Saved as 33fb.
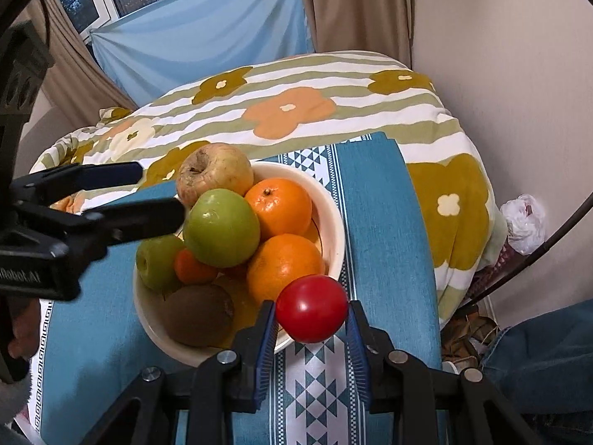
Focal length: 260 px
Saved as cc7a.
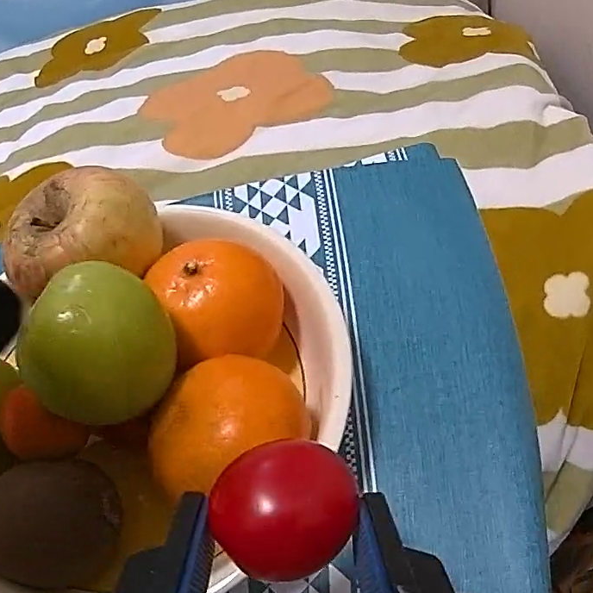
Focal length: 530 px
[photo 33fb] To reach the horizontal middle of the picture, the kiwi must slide right.
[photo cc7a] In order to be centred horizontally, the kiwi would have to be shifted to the right.
